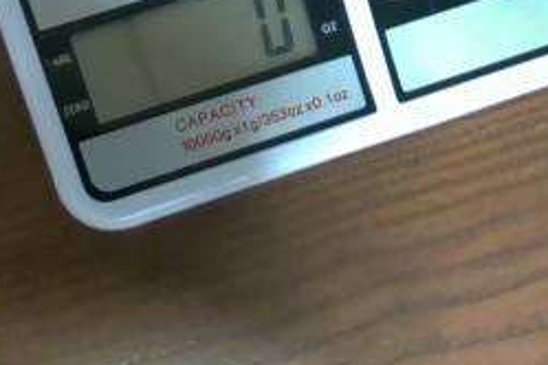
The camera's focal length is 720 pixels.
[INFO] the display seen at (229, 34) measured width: 0.02 m
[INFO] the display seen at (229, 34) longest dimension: 0.05 m
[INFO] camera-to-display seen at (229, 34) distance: 0.16 m
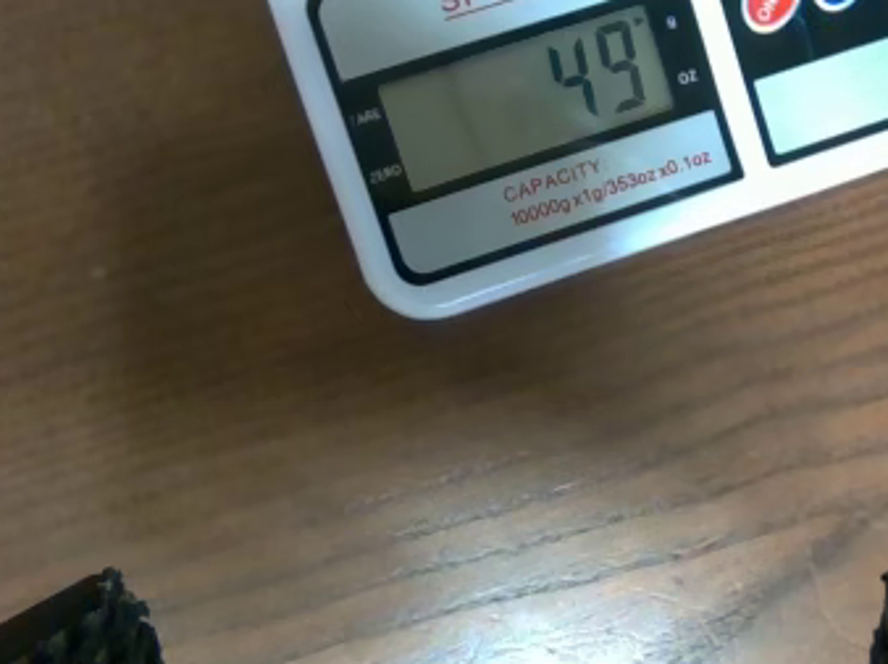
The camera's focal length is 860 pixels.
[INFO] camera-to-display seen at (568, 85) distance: 0.15 m
